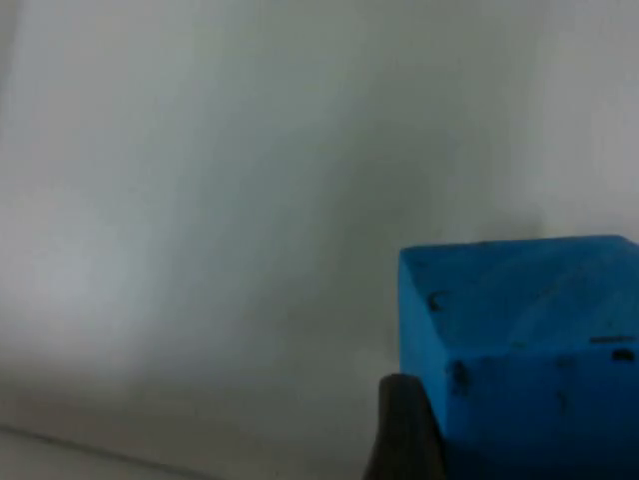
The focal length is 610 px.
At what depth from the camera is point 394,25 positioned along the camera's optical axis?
0.181m

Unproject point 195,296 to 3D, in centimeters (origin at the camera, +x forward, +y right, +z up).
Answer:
(18.8, -3.8, -1.2)

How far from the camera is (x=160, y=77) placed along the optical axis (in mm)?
192

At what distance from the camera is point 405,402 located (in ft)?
0.345

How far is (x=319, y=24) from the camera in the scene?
18.4 cm

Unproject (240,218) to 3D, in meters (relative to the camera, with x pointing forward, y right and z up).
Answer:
(0.191, -0.025, 0.012)

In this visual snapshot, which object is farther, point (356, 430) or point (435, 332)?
point (356, 430)

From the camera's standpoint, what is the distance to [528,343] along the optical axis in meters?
0.089

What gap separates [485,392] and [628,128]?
128mm

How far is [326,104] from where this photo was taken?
0.188 m

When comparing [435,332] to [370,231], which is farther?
[370,231]

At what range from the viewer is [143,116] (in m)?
0.194

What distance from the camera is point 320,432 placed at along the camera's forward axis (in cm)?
18.2

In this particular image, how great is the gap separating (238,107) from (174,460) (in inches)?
4.30

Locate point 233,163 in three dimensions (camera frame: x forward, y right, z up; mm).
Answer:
(193, -27, 30)

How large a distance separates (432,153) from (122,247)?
0.328ft

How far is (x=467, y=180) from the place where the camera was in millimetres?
184

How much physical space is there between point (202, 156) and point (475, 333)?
4.91 inches

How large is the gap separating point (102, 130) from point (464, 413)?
0.501 feet

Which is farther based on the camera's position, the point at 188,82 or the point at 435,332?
the point at 188,82

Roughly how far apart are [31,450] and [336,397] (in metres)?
0.094
